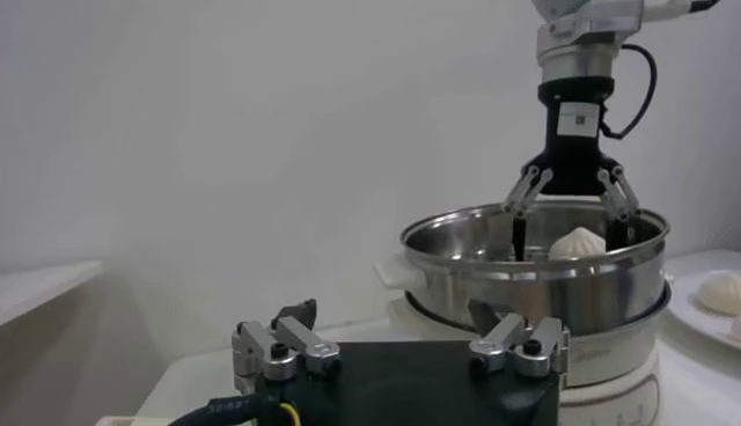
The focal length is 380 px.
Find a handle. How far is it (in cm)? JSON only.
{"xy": [400, 277], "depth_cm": 41.8}
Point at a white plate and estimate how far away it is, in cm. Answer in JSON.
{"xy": [703, 320], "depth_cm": 56.9}
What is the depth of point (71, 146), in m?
0.619
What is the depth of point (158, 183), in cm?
65.2
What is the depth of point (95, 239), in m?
0.652
